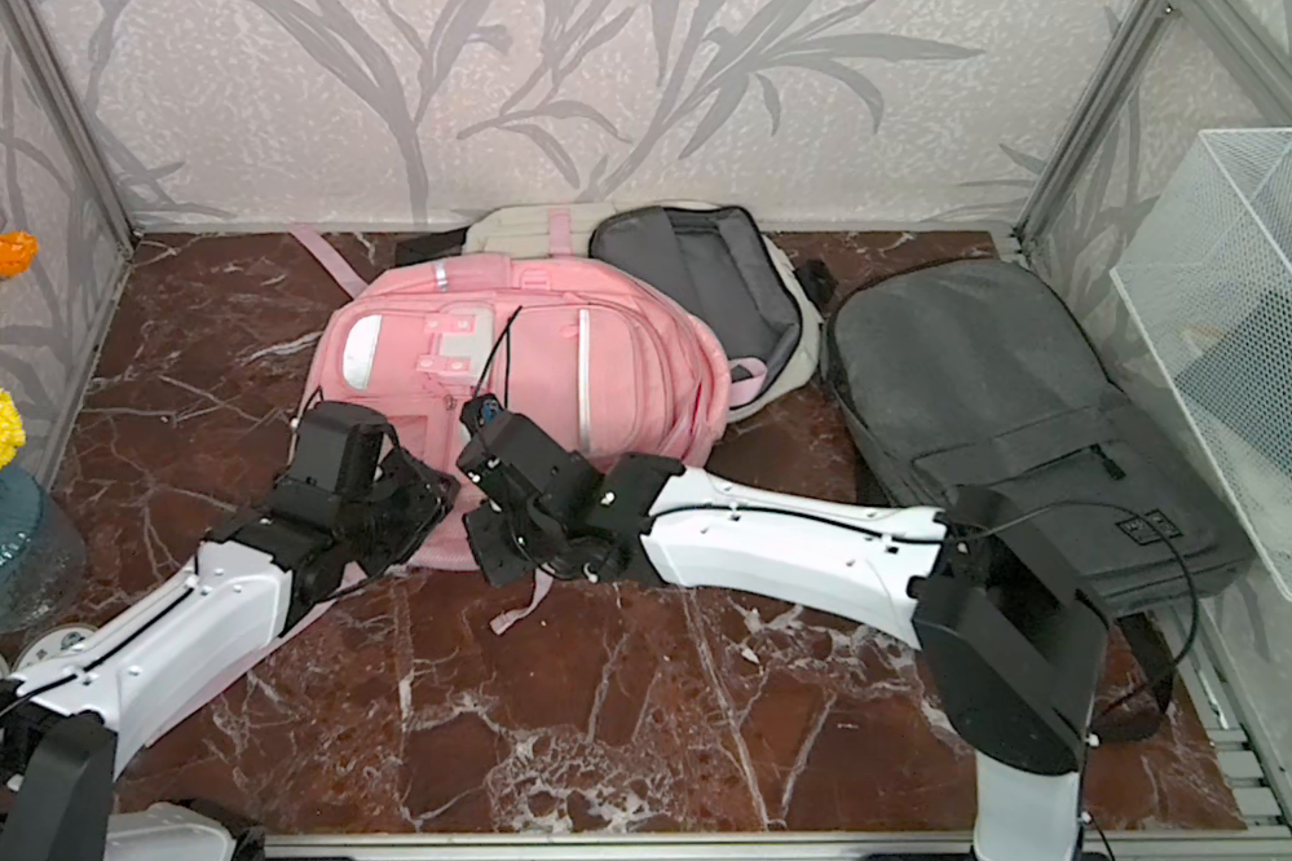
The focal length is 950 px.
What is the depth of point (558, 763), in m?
0.825
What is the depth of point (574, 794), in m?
0.808
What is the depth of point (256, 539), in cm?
64.5
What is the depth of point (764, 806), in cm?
80.2
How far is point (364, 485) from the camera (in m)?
0.713
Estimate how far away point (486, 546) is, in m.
0.768
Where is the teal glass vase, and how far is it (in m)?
(13, 590), 0.886 m
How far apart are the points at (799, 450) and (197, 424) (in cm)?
66.1
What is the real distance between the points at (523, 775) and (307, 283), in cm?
62.5
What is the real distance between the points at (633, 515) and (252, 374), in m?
0.617
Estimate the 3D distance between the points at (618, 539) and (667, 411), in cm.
34.0
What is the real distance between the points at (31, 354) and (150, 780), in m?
0.497
